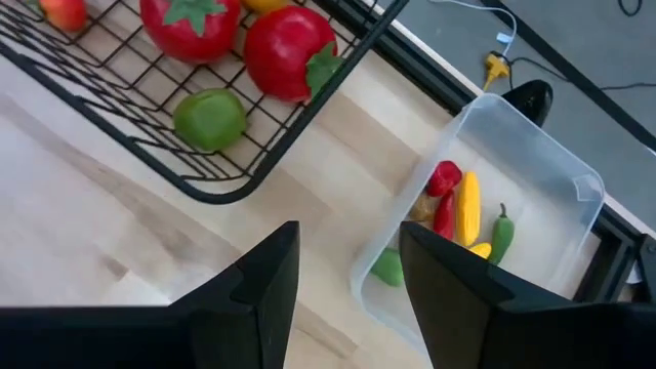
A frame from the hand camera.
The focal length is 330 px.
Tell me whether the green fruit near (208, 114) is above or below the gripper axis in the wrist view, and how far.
up by 18 millimetres

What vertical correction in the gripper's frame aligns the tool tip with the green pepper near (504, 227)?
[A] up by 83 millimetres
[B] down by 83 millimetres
[B] down by 83 millimetres

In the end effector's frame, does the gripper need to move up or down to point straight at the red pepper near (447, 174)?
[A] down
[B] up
[A] down

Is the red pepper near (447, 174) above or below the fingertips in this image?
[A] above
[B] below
[A] above

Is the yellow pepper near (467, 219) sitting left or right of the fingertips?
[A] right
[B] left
[A] right

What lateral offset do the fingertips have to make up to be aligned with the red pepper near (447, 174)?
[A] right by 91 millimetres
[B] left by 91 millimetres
[A] right by 91 millimetres

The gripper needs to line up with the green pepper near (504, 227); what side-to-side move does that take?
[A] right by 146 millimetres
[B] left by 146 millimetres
[A] right by 146 millimetres

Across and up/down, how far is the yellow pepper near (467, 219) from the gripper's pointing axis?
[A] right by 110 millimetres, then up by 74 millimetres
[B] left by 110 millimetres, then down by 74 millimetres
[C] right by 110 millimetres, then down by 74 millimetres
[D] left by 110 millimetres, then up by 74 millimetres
[C] right by 110 millimetres, then down by 74 millimetres

